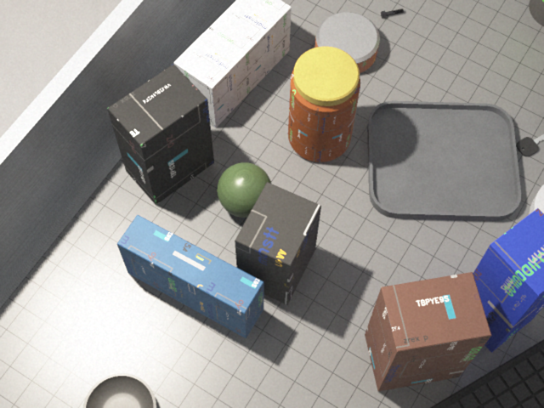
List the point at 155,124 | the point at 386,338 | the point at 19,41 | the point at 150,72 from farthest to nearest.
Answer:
the point at 19,41
the point at 150,72
the point at 155,124
the point at 386,338

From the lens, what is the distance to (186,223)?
3.515ft

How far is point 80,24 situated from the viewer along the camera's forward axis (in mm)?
2179

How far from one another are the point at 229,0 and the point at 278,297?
45.3cm

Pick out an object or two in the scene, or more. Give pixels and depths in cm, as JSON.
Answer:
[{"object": "box", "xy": [163, 133], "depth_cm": 96.3}, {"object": "tray", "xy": [443, 161], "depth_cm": 111.0}]

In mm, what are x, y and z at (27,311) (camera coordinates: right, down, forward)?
(-286, 126, 1020)

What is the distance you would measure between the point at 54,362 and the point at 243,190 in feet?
0.958

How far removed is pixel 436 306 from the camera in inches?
33.87

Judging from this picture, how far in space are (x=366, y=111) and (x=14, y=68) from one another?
1247mm

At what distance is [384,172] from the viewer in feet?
3.615

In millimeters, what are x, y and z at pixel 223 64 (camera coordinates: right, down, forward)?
(-59, -170, 1062)

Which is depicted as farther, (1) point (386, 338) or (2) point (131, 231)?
(2) point (131, 231)

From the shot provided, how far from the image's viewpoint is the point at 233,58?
106.6 centimetres

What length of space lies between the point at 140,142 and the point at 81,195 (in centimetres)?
20.7

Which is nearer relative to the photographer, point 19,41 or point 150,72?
point 150,72

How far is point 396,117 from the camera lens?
1137mm

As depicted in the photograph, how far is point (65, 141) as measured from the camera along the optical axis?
3.310 ft

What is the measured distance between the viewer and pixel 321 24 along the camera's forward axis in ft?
3.819
